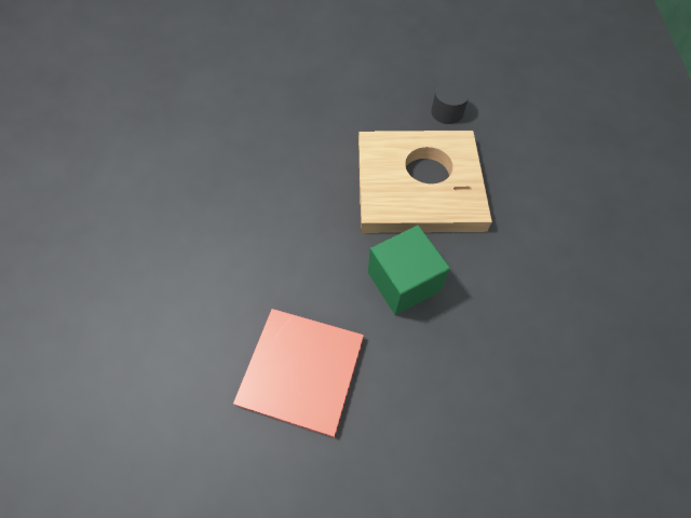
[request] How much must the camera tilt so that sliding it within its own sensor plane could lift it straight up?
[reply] 62°
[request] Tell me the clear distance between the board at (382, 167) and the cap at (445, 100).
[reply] 2.1 cm
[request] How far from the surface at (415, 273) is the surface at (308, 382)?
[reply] 9.8 cm
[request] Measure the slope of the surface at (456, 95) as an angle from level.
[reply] 0°
